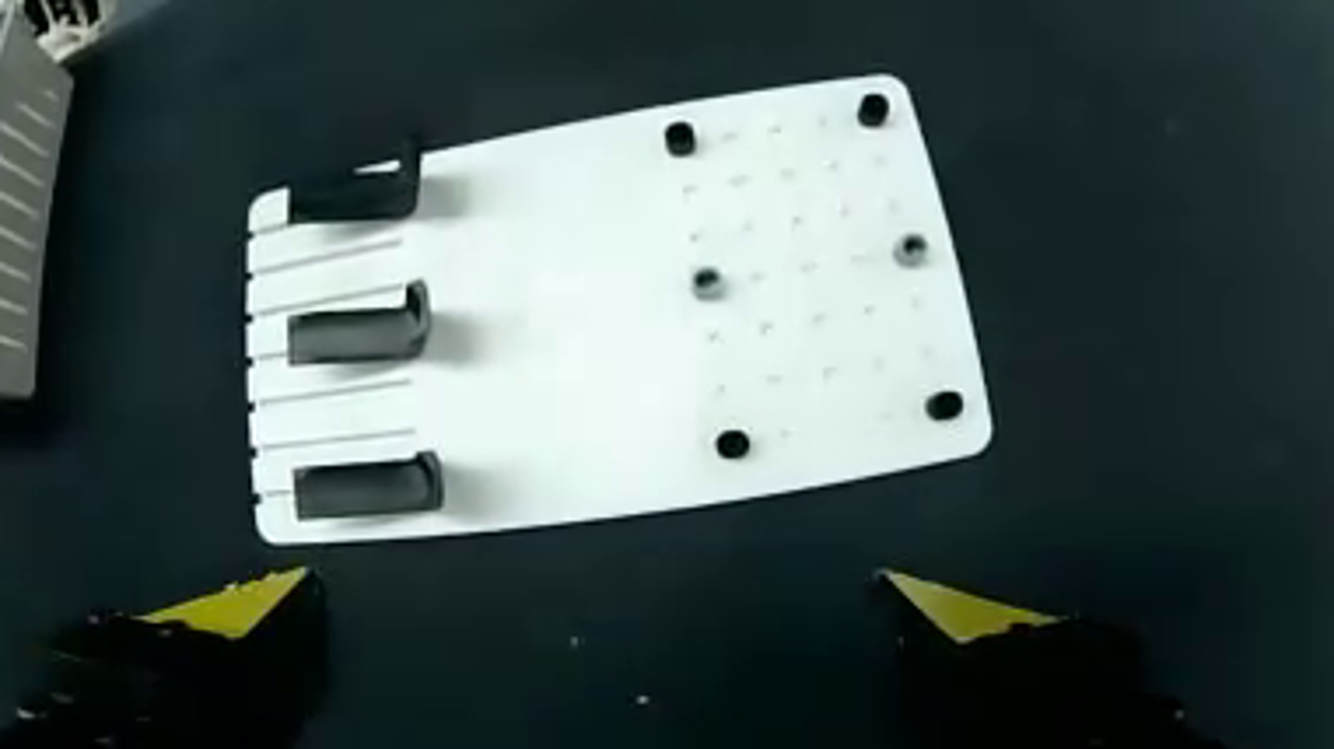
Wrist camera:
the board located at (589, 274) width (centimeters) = 16
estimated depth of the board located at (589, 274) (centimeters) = 29
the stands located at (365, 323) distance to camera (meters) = 0.27
